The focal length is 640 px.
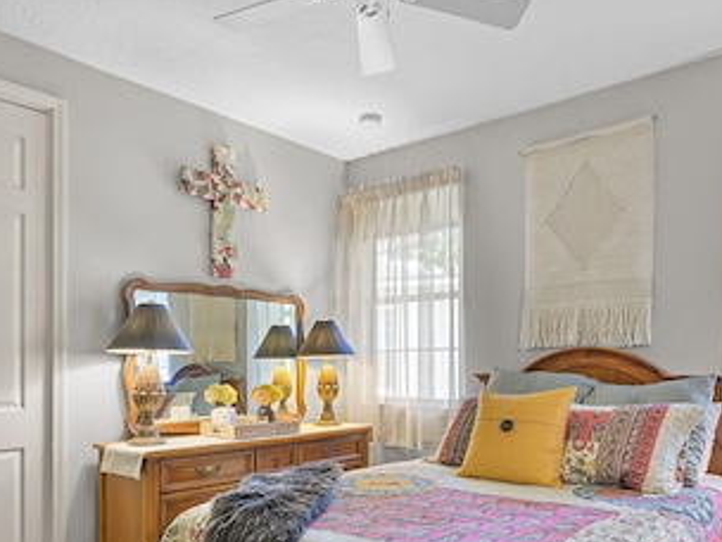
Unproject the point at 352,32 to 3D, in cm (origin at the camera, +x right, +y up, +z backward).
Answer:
(-2, 108, -318)

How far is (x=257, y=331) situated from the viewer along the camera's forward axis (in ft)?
13.7

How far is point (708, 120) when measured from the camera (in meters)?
3.22

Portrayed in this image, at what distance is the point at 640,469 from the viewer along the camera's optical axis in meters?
2.38

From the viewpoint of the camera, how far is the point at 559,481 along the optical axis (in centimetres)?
254

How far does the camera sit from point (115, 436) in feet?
11.4

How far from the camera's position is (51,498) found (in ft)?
10.4

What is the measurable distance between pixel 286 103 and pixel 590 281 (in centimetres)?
204

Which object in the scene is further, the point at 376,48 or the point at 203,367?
the point at 203,367

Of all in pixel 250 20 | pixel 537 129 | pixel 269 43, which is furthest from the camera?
pixel 537 129

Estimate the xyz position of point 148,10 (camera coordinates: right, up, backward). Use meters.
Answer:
(-0.91, 1.10, -3.06)

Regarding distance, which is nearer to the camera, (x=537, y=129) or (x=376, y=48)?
(x=376, y=48)

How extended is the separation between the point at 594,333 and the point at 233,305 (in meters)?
2.17

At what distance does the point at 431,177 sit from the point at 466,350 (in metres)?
1.17

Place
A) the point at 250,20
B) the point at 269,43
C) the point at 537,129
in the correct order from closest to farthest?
the point at 250,20
the point at 269,43
the point at 537,129

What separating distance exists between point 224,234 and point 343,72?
1206 mm

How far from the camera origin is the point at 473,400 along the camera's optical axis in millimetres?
3248

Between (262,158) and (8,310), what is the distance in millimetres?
1846

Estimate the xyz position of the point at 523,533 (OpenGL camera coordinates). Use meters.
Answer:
(0.49, -0.79, -1.81)

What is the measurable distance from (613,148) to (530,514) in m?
2.25

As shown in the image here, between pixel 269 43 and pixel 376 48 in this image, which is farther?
pixel 269 43

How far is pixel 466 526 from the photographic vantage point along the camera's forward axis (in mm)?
1911

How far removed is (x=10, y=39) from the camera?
3359mm
